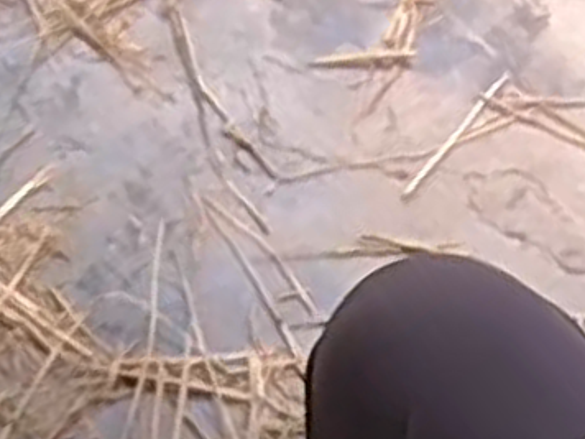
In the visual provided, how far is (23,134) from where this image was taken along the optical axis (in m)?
1.169

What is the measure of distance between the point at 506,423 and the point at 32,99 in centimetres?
84.9

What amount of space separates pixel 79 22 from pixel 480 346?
2.871 feet

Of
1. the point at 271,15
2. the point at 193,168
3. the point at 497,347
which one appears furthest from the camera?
the point at 271,15

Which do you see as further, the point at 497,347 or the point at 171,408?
the point at 171,408

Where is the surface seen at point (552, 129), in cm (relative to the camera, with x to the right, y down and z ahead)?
(26.6, -9.2, 120.5)

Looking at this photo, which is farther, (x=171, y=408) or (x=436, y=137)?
(x=436, y=137)

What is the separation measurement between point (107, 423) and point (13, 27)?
0.487 metres

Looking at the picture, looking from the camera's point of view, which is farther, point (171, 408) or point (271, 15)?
point (271, 15)

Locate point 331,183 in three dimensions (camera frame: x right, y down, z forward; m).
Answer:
(0.038, -0.036, 1.156)

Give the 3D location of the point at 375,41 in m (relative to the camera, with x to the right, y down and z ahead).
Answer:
(0.089, -0.191, 1.268)

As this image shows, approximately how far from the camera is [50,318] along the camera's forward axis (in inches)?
41.37

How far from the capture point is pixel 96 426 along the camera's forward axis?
987 mm

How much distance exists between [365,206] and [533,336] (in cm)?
65.1

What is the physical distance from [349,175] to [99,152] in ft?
0.829

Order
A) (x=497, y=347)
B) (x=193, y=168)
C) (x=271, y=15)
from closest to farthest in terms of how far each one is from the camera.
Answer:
(x=497, y=347)
(x=193, y=168)
(x=271, y=15)

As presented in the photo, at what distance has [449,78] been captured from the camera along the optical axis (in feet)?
4.073

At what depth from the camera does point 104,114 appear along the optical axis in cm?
119.3

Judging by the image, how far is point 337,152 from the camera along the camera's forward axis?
1181 mm

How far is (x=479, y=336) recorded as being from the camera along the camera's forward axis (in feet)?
1.590

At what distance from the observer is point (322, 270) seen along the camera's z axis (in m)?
1.090

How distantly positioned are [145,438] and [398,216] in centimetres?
33.3

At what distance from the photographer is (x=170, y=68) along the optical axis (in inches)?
48.52
